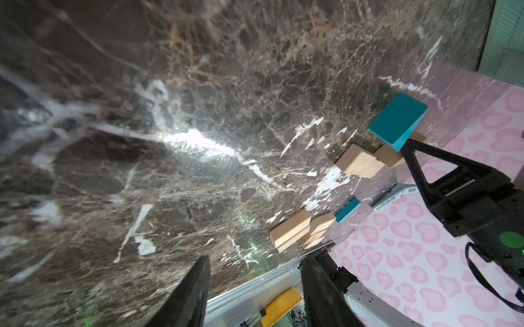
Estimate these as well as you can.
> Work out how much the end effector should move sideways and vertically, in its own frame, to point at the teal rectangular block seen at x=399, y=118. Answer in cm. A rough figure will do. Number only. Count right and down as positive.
+14, -4
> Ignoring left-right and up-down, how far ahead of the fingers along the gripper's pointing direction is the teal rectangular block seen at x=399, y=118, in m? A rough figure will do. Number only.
0.11
